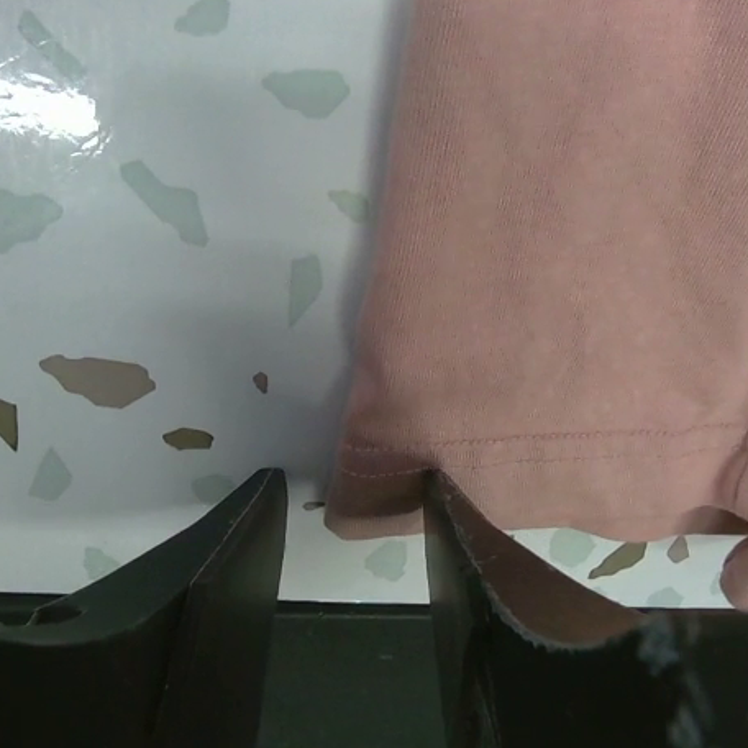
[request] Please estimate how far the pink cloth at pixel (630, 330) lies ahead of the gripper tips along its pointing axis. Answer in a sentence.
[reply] Measured along the approach axis, the fingertips are short of the pink cloth at pixel (630, 330) by 0.9 in.
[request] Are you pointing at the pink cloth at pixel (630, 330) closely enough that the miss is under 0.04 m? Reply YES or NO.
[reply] NO.
